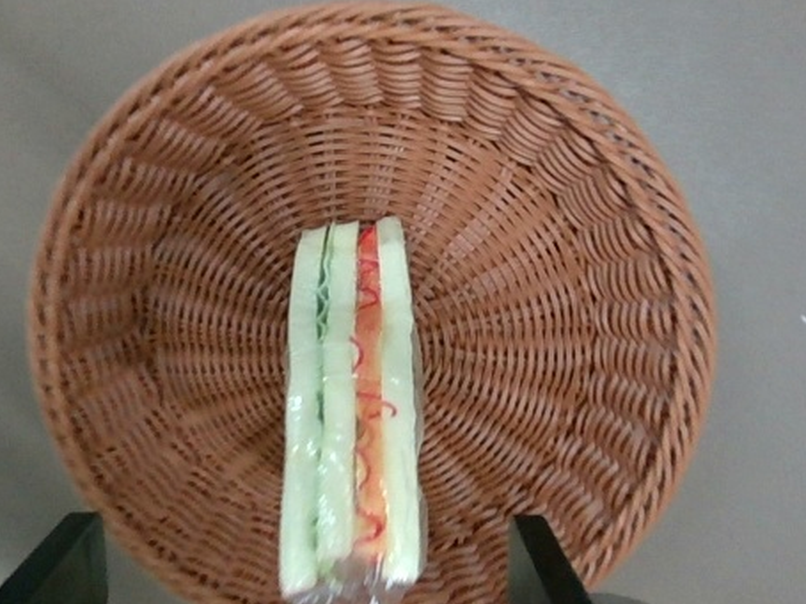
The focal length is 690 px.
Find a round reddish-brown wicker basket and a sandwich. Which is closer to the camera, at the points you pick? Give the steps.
Round reddish-brown wicker basket: at (554, 313), depth ≈ 32.4 cm
Sandwich: at (354, 411), depth ≈ 26.1 cm
Compare the depths: 26.1 < 32.4
Closer to the camera: sandwich
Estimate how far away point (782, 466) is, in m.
0.349
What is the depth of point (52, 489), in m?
0.383
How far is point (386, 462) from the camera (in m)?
0.252
